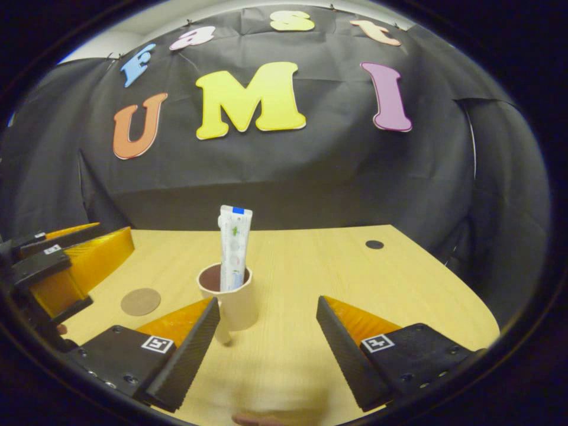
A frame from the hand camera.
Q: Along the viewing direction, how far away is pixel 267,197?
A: Its depth is about 0.573 m.
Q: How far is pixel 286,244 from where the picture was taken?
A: Estimated at 0.521 m.
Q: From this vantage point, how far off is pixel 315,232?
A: It's about 0.590 m away.
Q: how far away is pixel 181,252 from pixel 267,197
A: 0.317 m
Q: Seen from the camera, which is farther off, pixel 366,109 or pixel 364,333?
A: Pixel 366,109 is the farther one.
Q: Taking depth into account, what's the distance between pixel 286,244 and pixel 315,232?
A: 0.120 m
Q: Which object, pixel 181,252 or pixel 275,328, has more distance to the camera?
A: pixel 181,252
